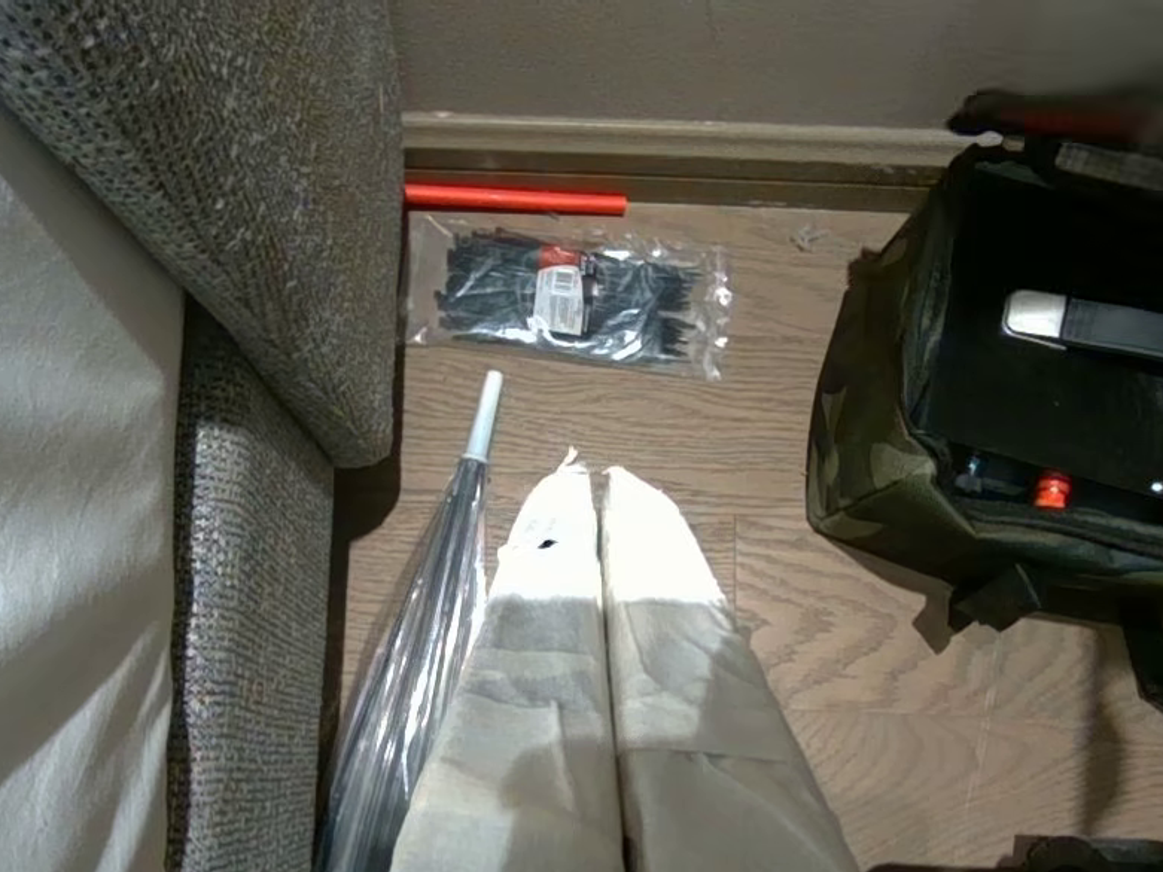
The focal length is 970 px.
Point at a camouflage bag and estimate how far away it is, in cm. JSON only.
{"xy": [895, 462], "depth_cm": 53.6}
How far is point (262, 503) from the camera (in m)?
0.390
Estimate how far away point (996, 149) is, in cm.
54.7
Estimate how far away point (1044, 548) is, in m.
0.526
